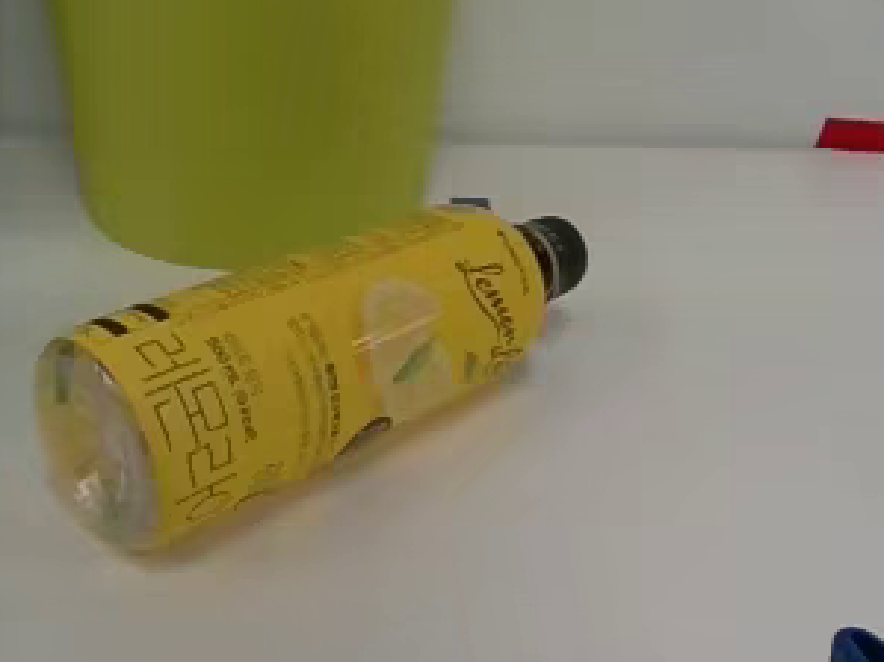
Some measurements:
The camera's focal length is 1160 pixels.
To slide the yellow bottle at (x=297, y=373) toward the centre of the photo, which side of it should you push on, left or right? Answer: left
Which side should I shove the yellow bottle at (x=297, y=373) from, right or left, so it slides out of the frame across the more distant side edge? Answer: left
